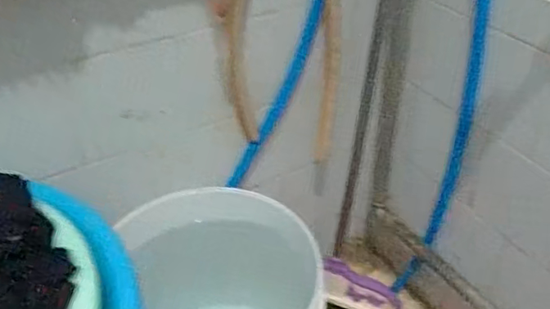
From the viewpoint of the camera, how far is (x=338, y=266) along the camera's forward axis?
3.180 ft

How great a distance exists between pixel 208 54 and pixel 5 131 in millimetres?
261

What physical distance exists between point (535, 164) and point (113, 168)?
0.558 meters

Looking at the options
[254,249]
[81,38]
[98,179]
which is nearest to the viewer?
[81,38]

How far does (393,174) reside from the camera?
37.97 inches

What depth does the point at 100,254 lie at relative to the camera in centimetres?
50.6

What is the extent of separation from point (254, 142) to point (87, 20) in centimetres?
30.9

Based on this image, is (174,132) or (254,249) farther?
(254,249)

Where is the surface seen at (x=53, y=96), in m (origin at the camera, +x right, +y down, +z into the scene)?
(-0.266, -0.071, 0.659)

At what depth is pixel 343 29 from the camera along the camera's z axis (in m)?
0.803

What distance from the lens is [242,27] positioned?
0.731m

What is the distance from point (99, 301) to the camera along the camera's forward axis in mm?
462

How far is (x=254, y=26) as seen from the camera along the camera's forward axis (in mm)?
755

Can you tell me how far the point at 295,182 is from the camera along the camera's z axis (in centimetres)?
98.0

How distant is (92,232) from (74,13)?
0.266 m

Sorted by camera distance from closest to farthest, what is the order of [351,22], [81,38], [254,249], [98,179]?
[81,38] → [98,179] → [351,22] → [254,249]

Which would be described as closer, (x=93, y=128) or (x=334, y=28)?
(x=93, y=128)

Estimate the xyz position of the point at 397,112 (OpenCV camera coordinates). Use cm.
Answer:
(20.8, -7.2, 92.2)

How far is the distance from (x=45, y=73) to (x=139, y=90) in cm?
11.5

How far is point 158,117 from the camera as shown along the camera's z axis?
72.7 cm

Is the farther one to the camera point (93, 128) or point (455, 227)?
point (455, 227)

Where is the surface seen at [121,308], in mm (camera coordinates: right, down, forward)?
(-133, 133, 481)

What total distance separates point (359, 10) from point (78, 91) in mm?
407
